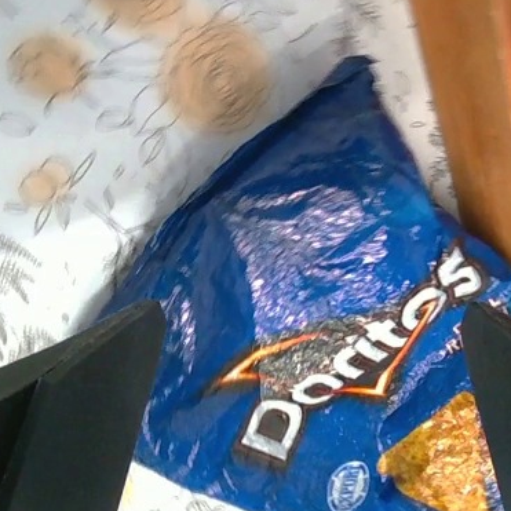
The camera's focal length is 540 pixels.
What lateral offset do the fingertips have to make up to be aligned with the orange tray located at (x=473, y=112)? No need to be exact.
right: 6 cm

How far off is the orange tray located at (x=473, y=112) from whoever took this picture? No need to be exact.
22 cm

